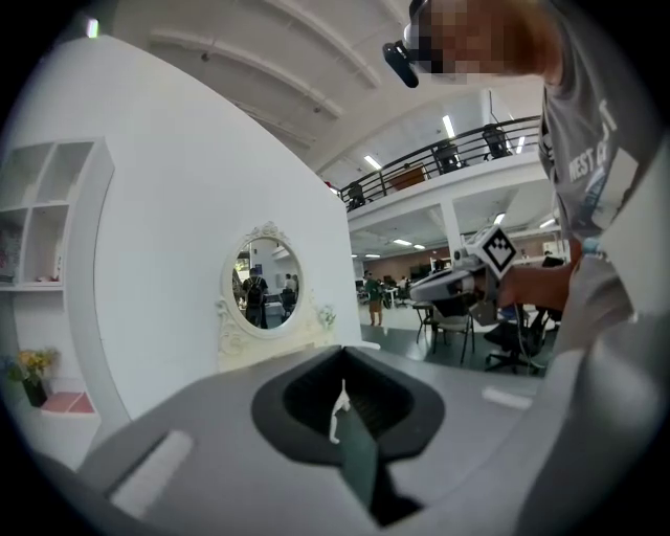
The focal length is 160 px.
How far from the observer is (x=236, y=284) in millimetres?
783

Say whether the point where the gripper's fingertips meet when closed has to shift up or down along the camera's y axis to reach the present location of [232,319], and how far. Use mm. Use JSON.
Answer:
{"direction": "down", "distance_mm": 234}

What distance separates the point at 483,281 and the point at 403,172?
401.9cm

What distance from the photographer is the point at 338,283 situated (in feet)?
4.630

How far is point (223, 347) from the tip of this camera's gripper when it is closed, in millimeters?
908

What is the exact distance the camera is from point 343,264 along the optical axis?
1.513 meters

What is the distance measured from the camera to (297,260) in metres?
1.088

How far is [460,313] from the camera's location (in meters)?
0.242

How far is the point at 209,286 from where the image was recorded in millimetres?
684

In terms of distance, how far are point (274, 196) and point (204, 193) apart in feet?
1.523

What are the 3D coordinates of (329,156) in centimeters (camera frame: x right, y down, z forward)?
(-27.8, -352.4, 443.8)

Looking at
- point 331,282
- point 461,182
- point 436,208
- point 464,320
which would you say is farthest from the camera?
point 436,208

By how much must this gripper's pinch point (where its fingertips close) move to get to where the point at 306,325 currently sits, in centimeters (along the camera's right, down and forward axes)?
(-23.2, 36.2, 95.5)

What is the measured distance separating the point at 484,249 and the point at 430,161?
415.8 cm

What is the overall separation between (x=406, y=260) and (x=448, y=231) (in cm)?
386.4

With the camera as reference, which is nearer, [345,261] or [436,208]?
[345,261]

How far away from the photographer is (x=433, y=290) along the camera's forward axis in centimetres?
23.0

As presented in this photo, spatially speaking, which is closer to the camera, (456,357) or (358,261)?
(456,357)

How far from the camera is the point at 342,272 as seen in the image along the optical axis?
148.3cm

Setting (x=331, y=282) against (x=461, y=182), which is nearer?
(x=331, y=282)

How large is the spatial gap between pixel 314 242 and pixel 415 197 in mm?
2732

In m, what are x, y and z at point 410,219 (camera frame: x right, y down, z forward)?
(1.831, -1.190, 3.669)

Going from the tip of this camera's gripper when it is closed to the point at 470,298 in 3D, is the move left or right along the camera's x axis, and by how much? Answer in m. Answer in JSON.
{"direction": "right", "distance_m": 0.219}

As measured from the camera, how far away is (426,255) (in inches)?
232.07

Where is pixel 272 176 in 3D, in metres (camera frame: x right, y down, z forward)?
(-0.484, -0.671, 1.029)

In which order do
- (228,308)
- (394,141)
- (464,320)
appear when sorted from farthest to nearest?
(394,141) > (464,320) > (228,308)

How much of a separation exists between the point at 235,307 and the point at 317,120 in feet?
18.701
